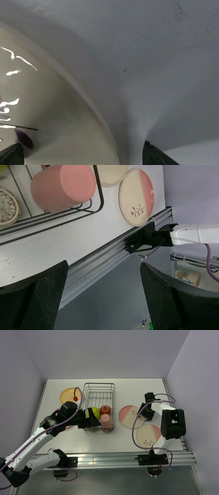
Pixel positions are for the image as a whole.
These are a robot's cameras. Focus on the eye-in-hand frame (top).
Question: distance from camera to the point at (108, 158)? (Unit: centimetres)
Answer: 15.1 centimetres

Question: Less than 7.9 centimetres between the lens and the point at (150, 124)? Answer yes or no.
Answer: no

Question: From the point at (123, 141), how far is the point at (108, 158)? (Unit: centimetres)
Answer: 1.3 centimetres

